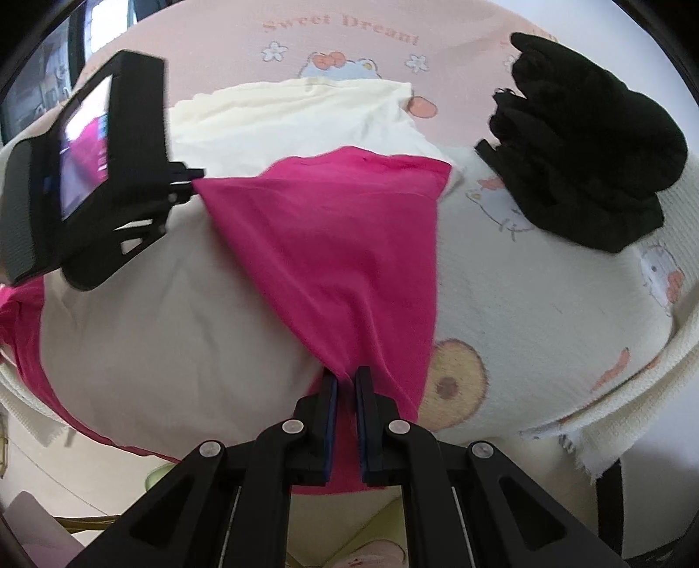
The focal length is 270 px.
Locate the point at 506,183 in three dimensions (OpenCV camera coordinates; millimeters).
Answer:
(190, -140, 261)

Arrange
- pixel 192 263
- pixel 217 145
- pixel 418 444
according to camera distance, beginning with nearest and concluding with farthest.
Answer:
pixel 418 444, pixel 192 263, pixel 217 145

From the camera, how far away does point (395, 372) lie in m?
0.129

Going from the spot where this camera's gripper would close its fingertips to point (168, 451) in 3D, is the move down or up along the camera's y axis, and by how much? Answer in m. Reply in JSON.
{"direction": "down", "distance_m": 0.060}

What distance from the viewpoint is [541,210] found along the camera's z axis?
219 millimetres

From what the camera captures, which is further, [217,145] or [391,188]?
[217,145]

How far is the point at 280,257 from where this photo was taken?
0.147m

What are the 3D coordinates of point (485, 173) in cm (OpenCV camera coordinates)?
(16.9, -15.6, 27.6)

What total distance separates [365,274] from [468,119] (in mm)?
413

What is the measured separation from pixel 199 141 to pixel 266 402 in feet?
1.301

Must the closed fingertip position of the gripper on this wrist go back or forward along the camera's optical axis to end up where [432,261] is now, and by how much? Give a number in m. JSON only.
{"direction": "forward", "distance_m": 0.036}

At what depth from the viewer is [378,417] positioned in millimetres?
79

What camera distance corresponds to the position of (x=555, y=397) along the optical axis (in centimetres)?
12.6

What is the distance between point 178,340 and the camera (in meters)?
0.150

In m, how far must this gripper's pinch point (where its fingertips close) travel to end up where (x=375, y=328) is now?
0.025

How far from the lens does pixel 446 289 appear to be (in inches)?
6.77

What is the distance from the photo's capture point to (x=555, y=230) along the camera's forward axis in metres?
0.209

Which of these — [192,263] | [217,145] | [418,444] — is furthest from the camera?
[217,145]

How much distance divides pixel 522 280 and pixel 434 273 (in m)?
0.084

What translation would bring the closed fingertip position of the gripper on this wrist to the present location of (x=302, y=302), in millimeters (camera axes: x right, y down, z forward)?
(-25, -35, 7)

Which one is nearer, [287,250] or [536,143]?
[287,250]

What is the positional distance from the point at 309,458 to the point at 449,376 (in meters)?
0.104

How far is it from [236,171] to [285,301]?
21.6 centimetres

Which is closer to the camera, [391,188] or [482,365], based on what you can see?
[482,365]

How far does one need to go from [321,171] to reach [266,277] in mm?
135

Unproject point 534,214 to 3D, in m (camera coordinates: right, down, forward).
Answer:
(0.194, -0.089, 0.222)

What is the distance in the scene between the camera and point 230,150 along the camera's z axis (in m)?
0.294
